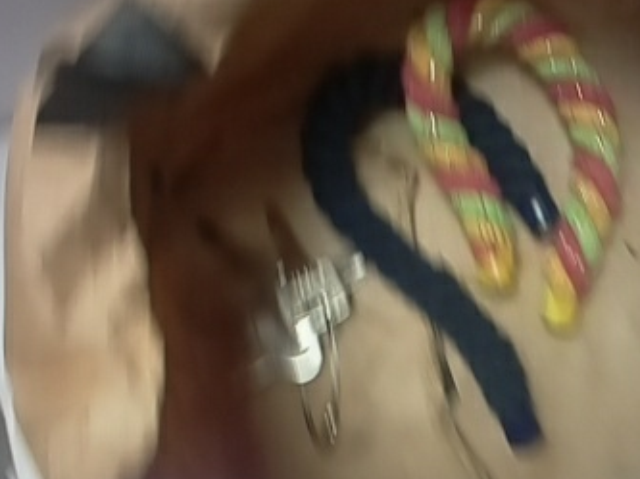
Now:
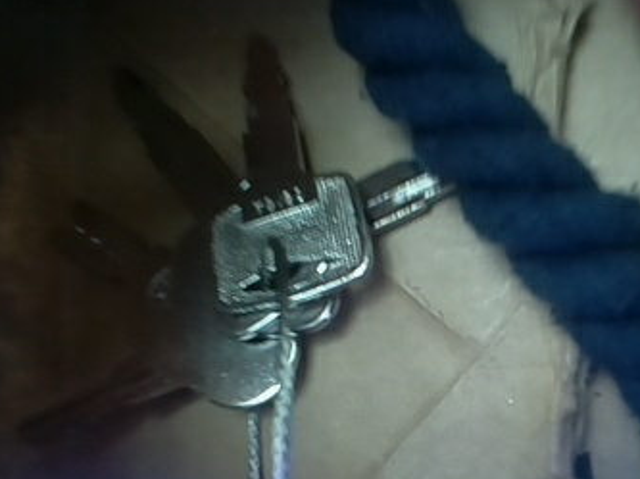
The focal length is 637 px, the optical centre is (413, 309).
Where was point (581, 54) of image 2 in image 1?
[417, 198]
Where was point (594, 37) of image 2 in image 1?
[421, 188]
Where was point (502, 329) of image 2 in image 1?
[403, 319]
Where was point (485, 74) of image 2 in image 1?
[380, 216]
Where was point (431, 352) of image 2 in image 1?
[375, 331]
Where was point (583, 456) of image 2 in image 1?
[443, 361]
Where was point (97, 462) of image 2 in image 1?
[222, 413]
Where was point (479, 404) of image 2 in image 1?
[398, 348]
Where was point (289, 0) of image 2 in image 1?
[282, 184]
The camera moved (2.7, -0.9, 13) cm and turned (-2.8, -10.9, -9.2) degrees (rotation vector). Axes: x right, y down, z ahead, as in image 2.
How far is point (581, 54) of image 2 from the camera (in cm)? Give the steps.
Same point in image 1: (417, 198)
Lens distortion: small
Corrected for the turn = (417, 198) rotated by (2.8, 10.9, 9.2) degrees = (561, 175)
Disparity in y = 175 - 54 = 121 px
Pixels from centre = 175 - 309 = -134 px
Depth = (focal length * move down - pixels from centre * move ahead) / disparity = (637 * (-0.9) - (-134) * 13) / 121 = (-573.3 - (-1742)) / 121 = 1168.7 / 121 = 9.7 cm
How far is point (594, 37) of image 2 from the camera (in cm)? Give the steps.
Same point in image 1: (421, 188)
Lens distortion: small
Corrected for the turn = (421, 188) rotated by (2.8, 10.9, 9.2) degrees = (567, 165)
Disparity in y = 165 - 37 = 128 px
Pixels from centre = 165 - 309 = -144 px
Depth = (focal length * move down - pixels from centre * move ahead) / disparity = (637 * (-0.9) - (-144) * 13) / 128 = (-573.3 - (-1872)) / 128 = 1298.7 / 128 = 10.1 cm
